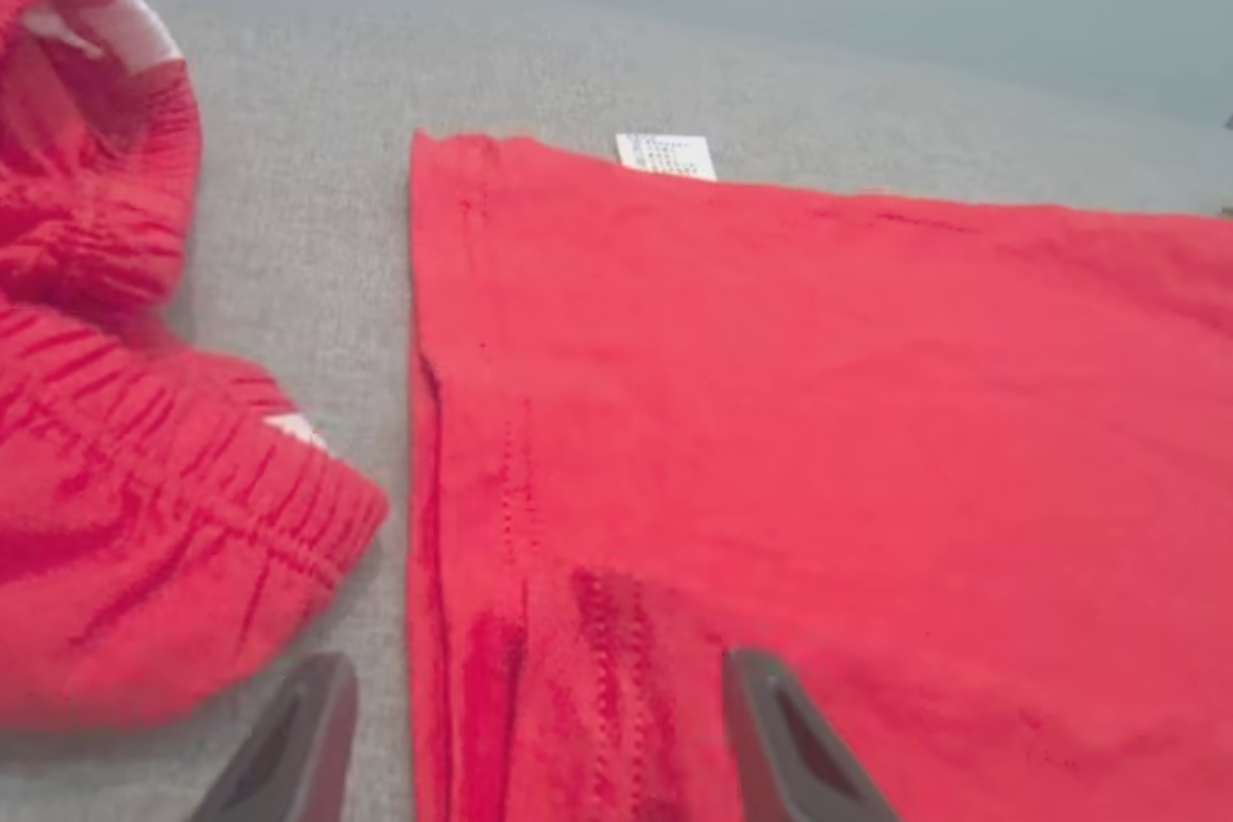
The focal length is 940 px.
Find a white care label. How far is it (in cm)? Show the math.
Location: (677, 156)
Endpoints: (619, 152), (711, 159)
Apparent span = sqrt((711 - 619)^2 + (159 - 152)^2) = 92 px
Real span ≈ 2.7 cm
Distance = focal length * real span / apparent span = 940 * 2.7 / 92 = 27.6 cm
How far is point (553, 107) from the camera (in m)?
0.275
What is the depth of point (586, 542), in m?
0.157
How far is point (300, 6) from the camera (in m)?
0.302
